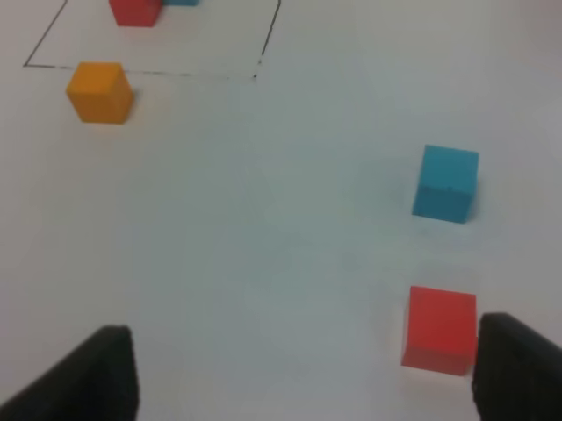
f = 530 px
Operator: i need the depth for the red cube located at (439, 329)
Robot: The red cube located at (439, 329) appears at a camera distance of 0.323 metres.
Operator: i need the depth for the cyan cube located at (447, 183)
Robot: The cyan cube located at (447, 183) appears at a camera distance of 0.379 metres.
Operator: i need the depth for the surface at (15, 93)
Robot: The surface at (15, 93) appears at a camera distance of 0.521 metres.
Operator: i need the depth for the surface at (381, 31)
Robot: The surface at (381, 31) appears at a camera distance of 0.553 metres.
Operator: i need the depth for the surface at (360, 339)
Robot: The surface at (360, 339) appears at a camera distance of 0.358 metres.
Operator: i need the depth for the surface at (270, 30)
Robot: The surface at (270, 30) appears at a camera distance of 0.563 metres.
